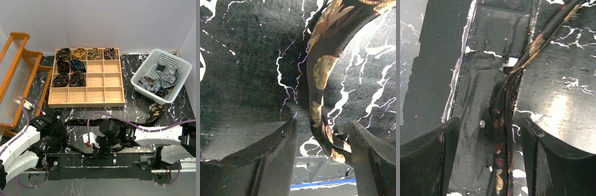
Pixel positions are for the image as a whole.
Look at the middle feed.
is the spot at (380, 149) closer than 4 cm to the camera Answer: no
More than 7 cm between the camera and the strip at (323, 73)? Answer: yes
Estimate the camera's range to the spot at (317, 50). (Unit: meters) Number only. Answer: 0.096
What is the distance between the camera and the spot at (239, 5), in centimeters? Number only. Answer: 9.7
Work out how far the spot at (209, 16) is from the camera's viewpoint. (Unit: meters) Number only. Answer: 0.099
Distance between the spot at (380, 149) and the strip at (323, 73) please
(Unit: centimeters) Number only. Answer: 4.5
